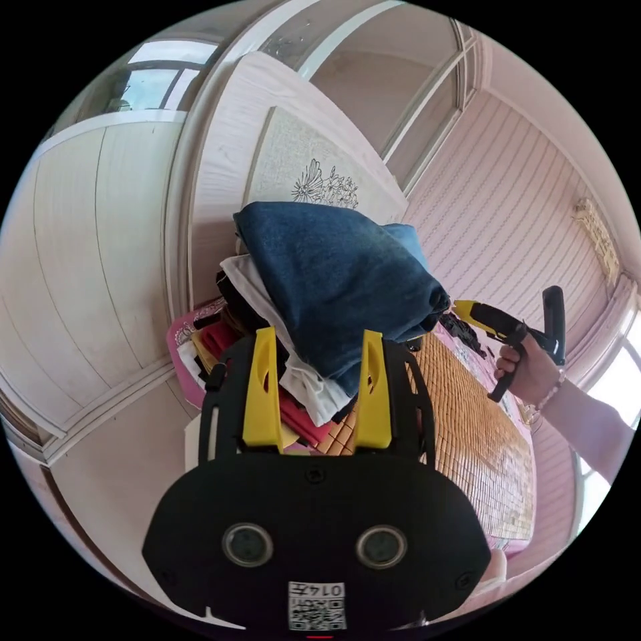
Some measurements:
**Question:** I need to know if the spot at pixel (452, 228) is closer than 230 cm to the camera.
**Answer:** yes

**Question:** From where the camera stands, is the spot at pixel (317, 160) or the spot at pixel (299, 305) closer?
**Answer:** spot at pixel (299, 305)

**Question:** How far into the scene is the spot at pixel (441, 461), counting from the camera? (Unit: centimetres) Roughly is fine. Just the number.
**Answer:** 38

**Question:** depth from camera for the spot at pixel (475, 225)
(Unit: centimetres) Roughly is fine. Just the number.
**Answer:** 135

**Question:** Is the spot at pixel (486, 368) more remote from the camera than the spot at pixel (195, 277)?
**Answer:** yes

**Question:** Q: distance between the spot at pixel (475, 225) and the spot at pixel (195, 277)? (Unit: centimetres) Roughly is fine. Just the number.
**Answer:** 225

